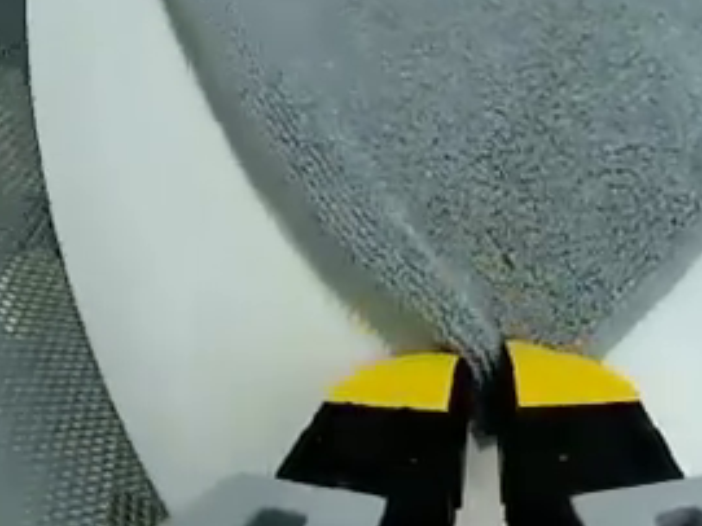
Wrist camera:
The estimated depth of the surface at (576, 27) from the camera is 0.144 meters.
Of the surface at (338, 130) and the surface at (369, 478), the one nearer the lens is the surface at (369, 478).
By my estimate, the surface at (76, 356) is 0.136 meters from the camera.
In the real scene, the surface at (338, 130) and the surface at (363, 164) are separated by 0.012 meters, point to point.
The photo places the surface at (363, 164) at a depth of 0.139 meters.
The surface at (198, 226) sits 0.142 meters from the camera.
